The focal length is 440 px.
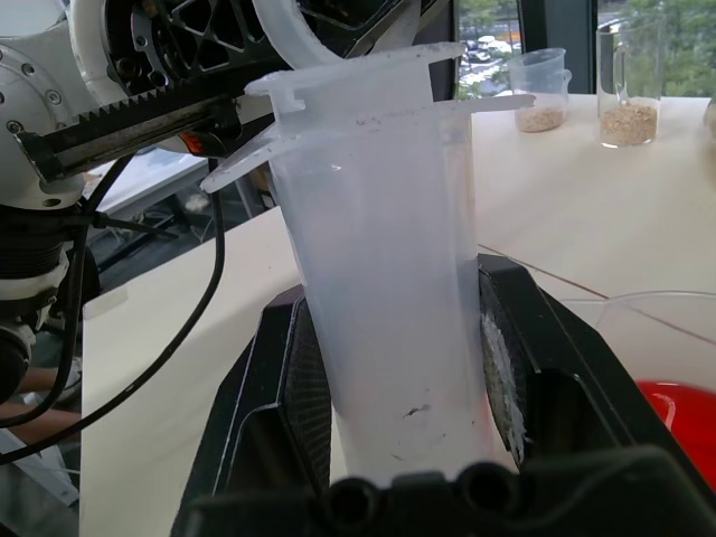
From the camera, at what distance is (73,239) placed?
232 millimetres

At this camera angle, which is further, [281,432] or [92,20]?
[92,20]

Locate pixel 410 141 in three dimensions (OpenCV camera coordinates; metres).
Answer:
(0.009, -0.020, 0.069)

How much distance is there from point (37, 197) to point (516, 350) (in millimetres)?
216

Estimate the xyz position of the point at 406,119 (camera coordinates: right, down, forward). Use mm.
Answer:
(8, -23, 68)

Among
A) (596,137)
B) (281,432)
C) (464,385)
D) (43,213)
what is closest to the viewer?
(281,432)

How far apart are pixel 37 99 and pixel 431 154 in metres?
0.16

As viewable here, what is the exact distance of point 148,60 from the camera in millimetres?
109

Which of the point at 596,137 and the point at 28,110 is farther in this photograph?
the point at 596,137

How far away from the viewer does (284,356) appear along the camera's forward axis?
0.07m

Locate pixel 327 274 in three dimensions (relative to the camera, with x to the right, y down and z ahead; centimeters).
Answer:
(-0.4, 0.1, 7.7)

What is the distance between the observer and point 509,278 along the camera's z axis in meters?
0.08

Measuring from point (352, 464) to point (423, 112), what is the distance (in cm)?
7.1

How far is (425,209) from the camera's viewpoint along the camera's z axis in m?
0.07

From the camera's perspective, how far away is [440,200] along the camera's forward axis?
73mm

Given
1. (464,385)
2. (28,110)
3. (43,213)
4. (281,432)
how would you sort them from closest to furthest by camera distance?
(281,432) → (464,385) → (28,110) → (43,213)

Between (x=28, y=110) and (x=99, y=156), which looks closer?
(x=99, y=156)

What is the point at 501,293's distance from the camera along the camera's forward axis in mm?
72

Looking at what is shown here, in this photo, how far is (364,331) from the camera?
7.8 cm

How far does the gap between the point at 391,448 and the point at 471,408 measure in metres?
0.02

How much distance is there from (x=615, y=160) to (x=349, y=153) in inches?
19.57

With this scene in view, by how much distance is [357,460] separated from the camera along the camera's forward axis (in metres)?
0.09
